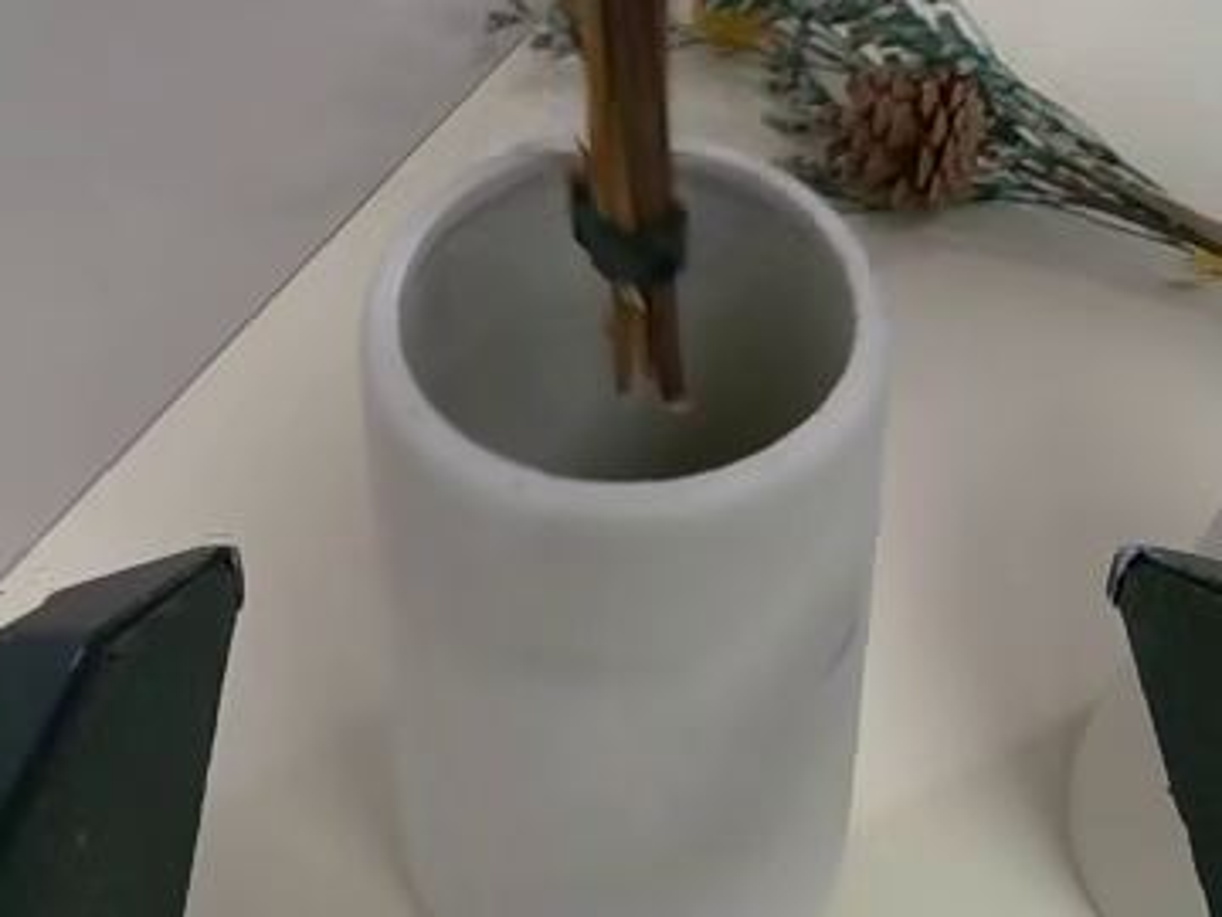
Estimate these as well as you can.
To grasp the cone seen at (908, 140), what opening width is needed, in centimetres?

3.7 centimetres, roughly.

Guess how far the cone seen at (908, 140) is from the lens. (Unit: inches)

Depth: 13.0 inches.

